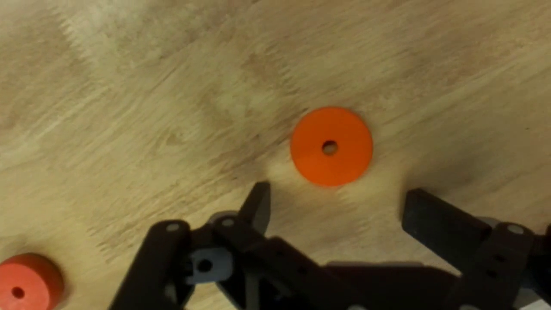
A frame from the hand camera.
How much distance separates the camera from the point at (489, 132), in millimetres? It's 145 millimetres away.
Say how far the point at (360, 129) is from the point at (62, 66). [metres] Looks like 0.147 metres.
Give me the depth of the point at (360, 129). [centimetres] Close to 14.5 centimetres.
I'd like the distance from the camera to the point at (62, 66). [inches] 6.1 inches, roughly.
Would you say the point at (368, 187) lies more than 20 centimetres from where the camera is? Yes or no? No.
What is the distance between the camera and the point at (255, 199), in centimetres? 14.2 centimetres from the camera.
